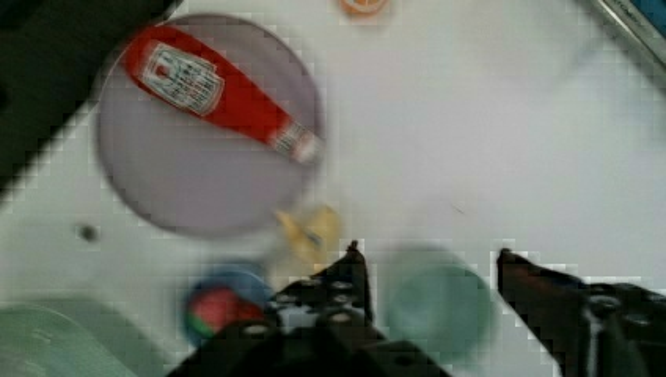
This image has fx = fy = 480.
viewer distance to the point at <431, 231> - 522 millimeters
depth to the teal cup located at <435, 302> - 515 millimeters
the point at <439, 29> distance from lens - 532 millimeters
